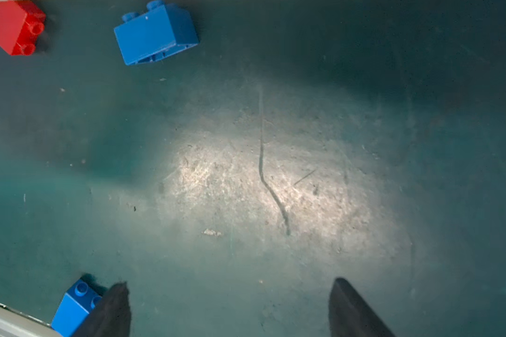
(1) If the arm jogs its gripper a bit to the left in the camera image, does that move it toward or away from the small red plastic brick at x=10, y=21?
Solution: Toward.
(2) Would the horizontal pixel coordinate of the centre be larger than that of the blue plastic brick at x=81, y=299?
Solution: Yes.
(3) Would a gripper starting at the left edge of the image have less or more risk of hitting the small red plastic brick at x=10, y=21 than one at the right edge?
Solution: More.
